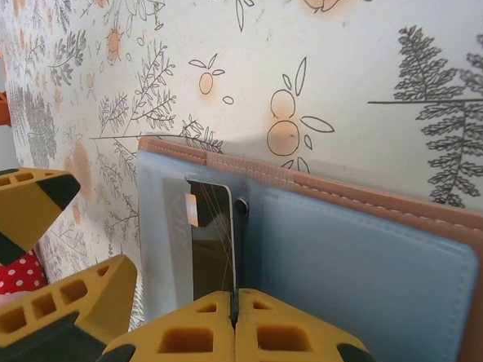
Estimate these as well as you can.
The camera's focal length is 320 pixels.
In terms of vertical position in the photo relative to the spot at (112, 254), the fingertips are further down.
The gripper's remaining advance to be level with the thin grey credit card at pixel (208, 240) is 27 mm.
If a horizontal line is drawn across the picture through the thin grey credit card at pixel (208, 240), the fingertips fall below it.
